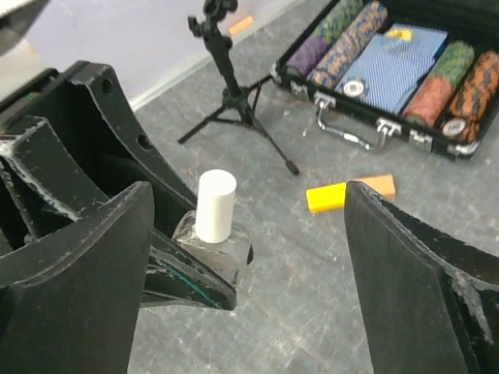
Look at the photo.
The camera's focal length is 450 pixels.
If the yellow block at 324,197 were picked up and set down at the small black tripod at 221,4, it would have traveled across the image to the left.
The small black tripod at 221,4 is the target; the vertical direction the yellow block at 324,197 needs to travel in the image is up.
